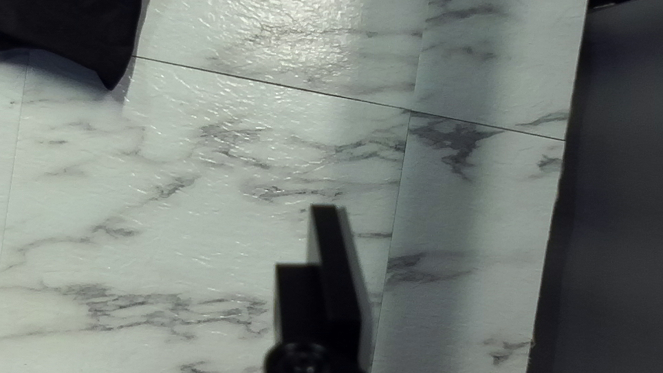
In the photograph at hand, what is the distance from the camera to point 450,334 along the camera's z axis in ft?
2.101

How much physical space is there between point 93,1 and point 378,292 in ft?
1.057

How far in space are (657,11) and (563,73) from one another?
84 millimetres

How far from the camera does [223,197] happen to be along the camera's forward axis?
557 millimetres

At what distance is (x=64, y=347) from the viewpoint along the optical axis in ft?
1.678

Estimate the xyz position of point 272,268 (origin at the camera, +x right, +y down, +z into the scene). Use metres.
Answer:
(-0.048, 0.066, 0.575)

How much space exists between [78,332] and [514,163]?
395 mm

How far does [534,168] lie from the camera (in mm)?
667

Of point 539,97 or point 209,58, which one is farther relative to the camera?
point 539,97

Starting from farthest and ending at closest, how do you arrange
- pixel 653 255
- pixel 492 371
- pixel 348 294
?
pixel 492 371 > pixel 653 255 > pixel 348 294

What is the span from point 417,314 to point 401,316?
1.4 centimetres

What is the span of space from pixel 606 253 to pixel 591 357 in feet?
0.299

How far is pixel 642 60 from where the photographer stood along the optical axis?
649mm

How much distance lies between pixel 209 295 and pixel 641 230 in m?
0.357

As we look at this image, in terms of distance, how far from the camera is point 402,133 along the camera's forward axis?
0.615 m

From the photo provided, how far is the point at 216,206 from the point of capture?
555mm

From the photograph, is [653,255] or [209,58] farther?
[653,255]

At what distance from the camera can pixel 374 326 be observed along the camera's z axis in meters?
0.612

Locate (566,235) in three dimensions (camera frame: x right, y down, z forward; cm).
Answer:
(21.3, 4.5, 69.7)

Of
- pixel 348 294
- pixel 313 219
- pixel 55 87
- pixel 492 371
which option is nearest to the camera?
pixel 348 294

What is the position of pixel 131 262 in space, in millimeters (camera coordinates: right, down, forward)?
(-150, 57, 530)

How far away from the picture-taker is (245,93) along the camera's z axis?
0.561 m
